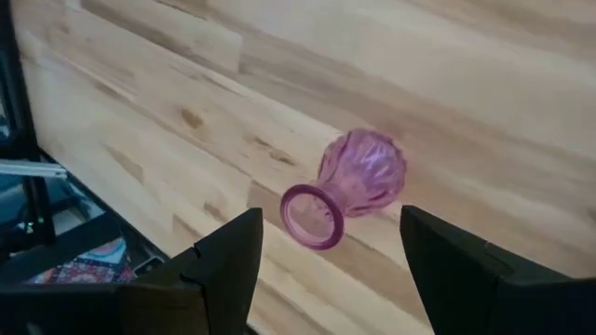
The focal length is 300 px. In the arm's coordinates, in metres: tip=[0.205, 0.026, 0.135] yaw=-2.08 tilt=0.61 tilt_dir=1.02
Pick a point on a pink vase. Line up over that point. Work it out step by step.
Pink vase: pixel (358, 185)
Where the gripper would land: (431, 139)
Offset right in the image ~ -0.022 m
Offset up in the image ~ -0.017 m
Image right, in the arm's axes = (cos(yaw), sin(yaw)) = (cos(-2.08), sin(-2.08)) = (-0.487, -0.873)
Image up, in the arm's axes = (-sin(yaw), cos(yaw)) = (0.873, -0.487)
Move = offset right * image right + offset up * image up = -0.022 * (-0.487, -0.873) + (-0.017) * (0.873, -0.487) = (-0.004, 0.027) m
Target = tip + move = (0.205, 0.026) + (-0.004, 0.027) = (0.201, 0.053) m
Length of the move = sqrt((-0.004)**2 + 0.027**2) = 0.027 m
Already lined up (within 0.02 m)? 0.027 >= 0.02, so no
